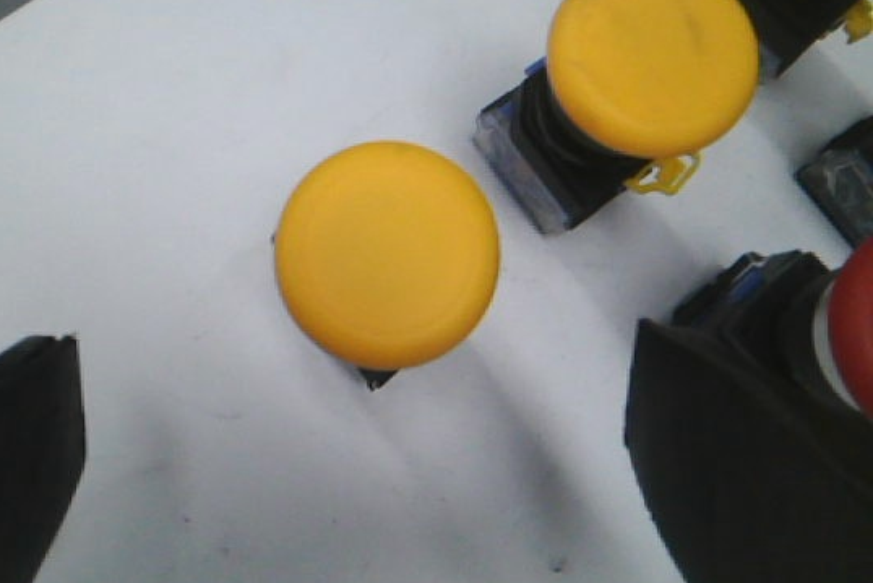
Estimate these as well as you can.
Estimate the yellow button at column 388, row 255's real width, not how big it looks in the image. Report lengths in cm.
3.8 centimeters

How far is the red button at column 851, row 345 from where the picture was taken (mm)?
131 millimeters

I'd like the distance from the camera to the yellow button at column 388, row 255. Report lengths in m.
0.130 meters

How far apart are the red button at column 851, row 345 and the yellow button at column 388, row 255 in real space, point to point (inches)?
3.0 inches

